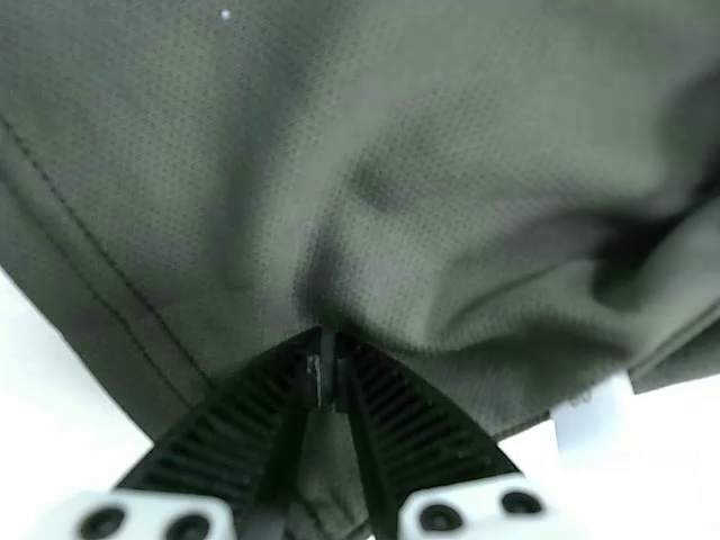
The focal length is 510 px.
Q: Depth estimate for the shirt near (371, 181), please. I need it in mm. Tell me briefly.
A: Seen from the camera, the shirt near (371, 181) lies at a depth of 109 millimeters.
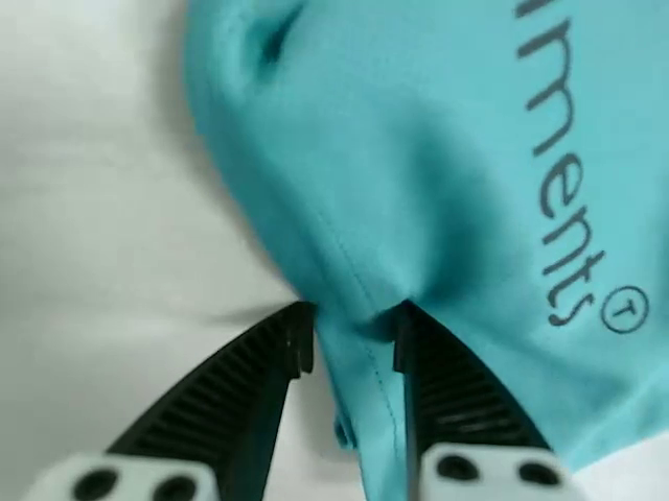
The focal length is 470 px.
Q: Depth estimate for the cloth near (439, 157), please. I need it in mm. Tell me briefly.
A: Seen from the camera, the cloth near (439, 157) lies at a depth of 105 millimeters.
